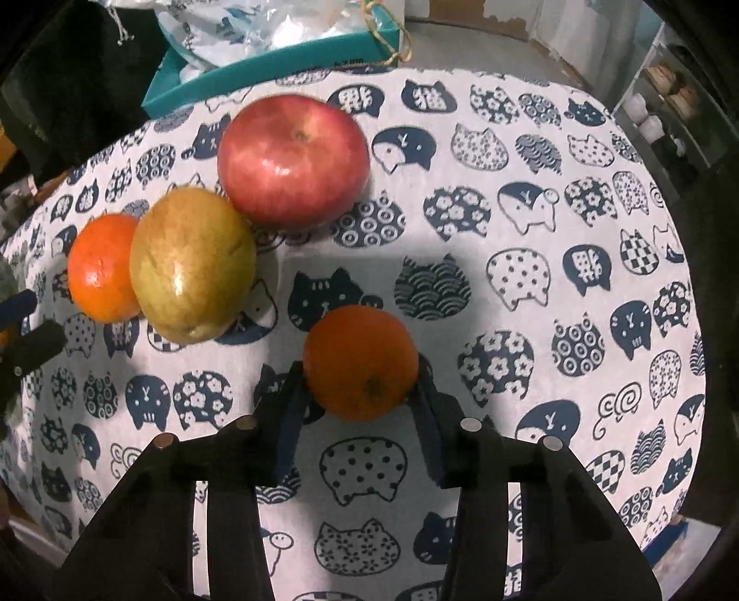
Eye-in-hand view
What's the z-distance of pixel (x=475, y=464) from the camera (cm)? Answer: It's roughly 5.8 centimeters from the lens.
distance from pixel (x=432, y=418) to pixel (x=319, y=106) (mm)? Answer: Roughly 134 millimeters.
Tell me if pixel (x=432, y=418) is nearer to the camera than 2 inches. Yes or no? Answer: no
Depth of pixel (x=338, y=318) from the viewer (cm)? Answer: 10.5 centimeters or so.
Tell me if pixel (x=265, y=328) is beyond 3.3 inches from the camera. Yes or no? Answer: yes
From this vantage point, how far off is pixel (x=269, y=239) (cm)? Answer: It's roughly 15.5 centimeters from the lens.
